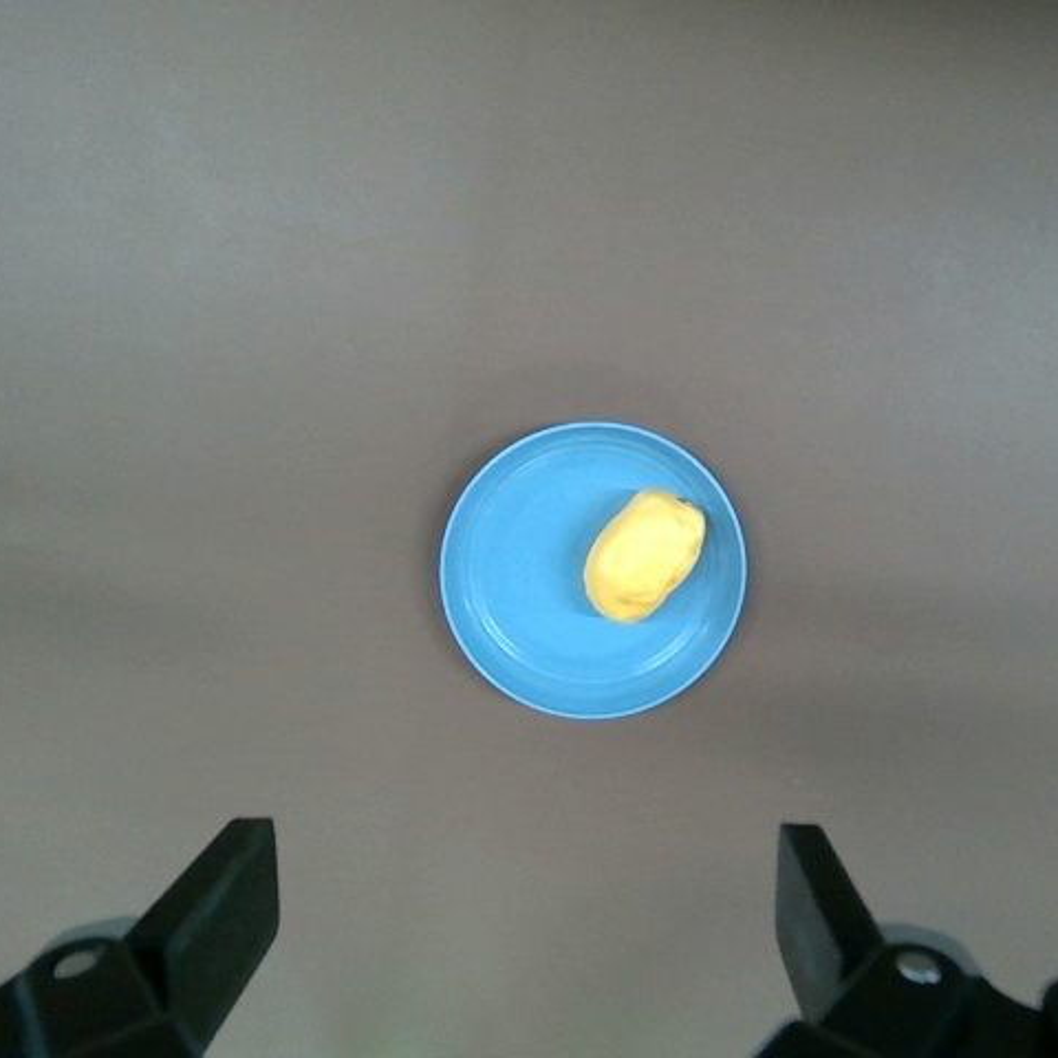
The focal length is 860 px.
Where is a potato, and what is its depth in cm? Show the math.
Position in the image: (646, 554)
Edge pixels: (595, 606), (691, 502)
Apparent size = √((691 − 595)² + (606 − 502)²) = 142 px
Actual size ≈ 8.9 cm
Distance = focal length × actual size ÷ apparent size = 860 × 8.9 ÷ 142 = 53.9 cm
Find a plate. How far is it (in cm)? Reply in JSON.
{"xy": [523, 574], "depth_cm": 57.1}
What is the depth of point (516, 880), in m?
0.618
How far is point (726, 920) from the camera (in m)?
0.629
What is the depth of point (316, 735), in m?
0.593
